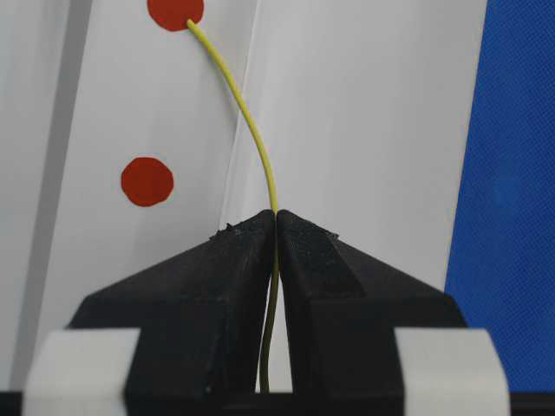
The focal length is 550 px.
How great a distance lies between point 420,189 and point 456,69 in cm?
4.8

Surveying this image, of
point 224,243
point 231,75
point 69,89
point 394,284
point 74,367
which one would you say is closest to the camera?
point 74,367

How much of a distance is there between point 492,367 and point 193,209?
0.414 feet

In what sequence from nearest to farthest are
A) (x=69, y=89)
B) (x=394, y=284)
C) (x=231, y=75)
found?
(x=394, y=284) < (x=231, y=75) < (x=69, y=89)

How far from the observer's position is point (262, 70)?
20.4cm

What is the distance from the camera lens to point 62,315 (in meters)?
0.18

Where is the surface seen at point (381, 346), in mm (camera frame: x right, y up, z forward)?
(14, -17, 68)

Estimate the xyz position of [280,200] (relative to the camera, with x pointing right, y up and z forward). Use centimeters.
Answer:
(0.5, 0.1, 20.5)

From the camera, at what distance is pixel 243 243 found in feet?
0.38

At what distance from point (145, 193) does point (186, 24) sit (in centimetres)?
5.5

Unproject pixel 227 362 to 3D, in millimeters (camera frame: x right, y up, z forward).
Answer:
(-6, -22, 78)

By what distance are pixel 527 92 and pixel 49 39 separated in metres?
0.18

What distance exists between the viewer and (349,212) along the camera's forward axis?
0.21m

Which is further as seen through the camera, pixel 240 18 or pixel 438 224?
pixel 438 224

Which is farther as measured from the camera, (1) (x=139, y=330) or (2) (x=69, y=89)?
(2) (x=69, y=89)

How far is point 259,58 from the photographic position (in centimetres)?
20.3

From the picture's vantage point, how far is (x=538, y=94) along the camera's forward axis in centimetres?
21.3

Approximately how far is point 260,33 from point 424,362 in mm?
162

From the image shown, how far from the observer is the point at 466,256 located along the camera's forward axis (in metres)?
0.21

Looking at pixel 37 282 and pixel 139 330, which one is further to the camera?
pixel 37 282

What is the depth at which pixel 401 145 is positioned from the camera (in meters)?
0.21

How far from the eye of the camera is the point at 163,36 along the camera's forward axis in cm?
17.5

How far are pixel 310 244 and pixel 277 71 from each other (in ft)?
0.35
